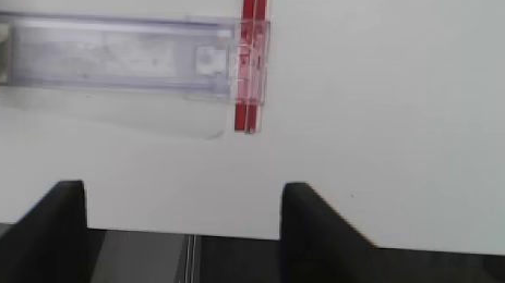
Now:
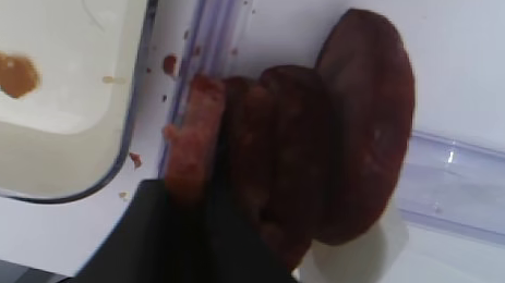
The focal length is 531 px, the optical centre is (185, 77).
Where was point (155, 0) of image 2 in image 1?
out of view
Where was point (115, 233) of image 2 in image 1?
on the gripper
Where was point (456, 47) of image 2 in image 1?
out of view
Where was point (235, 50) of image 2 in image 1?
out of view
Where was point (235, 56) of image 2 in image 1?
out of view
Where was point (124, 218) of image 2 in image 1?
on the gripper
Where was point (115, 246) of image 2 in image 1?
on the gripper
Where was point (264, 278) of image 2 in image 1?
on the gripper
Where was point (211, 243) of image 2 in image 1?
on the gripper
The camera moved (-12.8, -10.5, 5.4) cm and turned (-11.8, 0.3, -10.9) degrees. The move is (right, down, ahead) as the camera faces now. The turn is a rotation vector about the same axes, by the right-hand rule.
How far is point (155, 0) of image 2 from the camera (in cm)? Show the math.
In image 1: out of view, so can't triangulate
Estimated depth: about 13.7 cm
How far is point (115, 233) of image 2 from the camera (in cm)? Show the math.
In image 1: it moves with the camera, so can't triangulate
Estimated depth: about 9.3 cm
